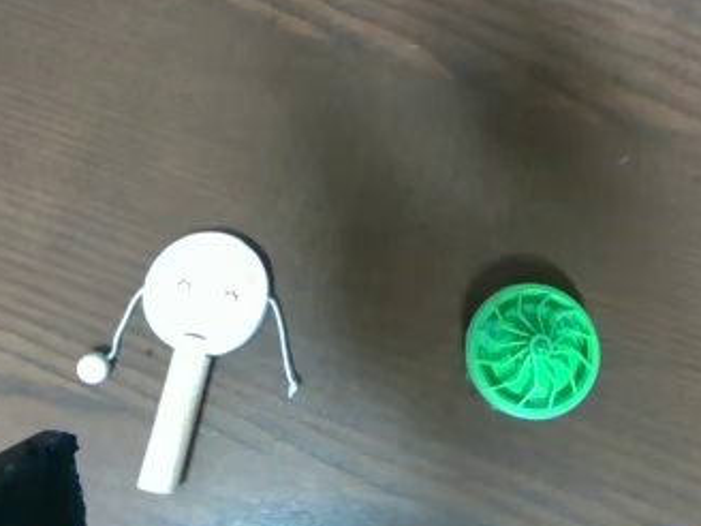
Along the gripper's pointing direction, the white rattle lies ahead of the fingertips by seventeen centimetres.
With the gripper as reference, the white rattle sits to the left.
